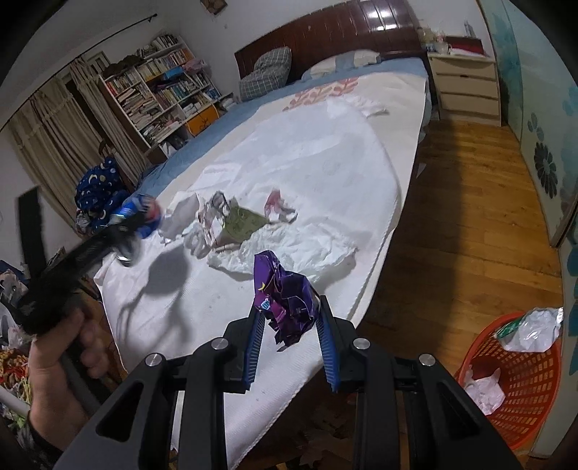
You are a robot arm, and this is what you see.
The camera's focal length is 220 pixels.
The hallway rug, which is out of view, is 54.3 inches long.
Input: Please report the distance between the lens and the crumpled purple wrapper at pixel (285, 300). Report lengths in cm.
Output: The range from the camera to the crumpled purple wrapper at pixel (285, 300) is 10.5 centimeters.
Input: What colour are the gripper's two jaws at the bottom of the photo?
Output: Dark grey or black
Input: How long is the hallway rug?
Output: The hallway rug is 54.3 inches long.
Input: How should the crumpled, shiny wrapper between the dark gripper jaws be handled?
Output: Pinch it lightly and keep hold of it until it is over the place where it should be dropped.
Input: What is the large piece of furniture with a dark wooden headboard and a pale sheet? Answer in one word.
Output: Bed
